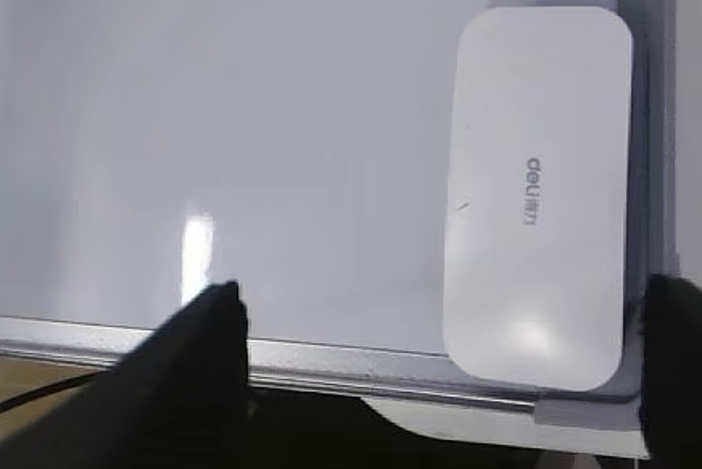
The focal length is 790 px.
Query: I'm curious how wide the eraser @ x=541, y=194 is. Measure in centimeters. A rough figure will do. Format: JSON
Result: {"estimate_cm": 6}
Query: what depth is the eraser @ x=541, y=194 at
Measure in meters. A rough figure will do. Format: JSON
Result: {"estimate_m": 0.27}
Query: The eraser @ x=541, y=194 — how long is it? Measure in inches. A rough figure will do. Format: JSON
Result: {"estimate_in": 5}
